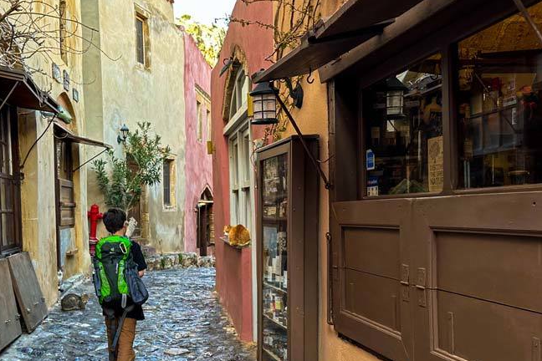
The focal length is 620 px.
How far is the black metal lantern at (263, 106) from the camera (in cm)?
482.8
